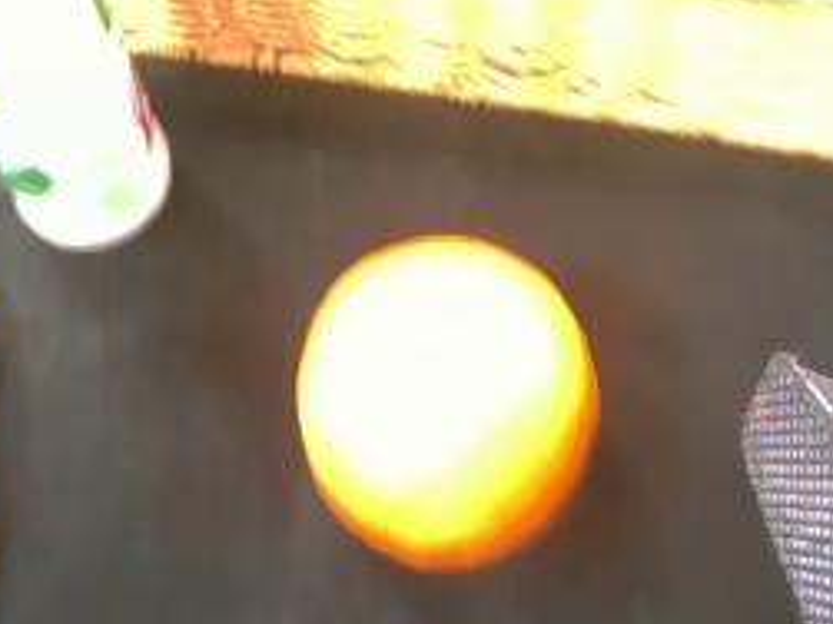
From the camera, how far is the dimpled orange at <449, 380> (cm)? Somewhere near 23 centimetres.
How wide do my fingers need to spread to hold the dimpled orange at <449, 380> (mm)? Approximately 67 millimetres.
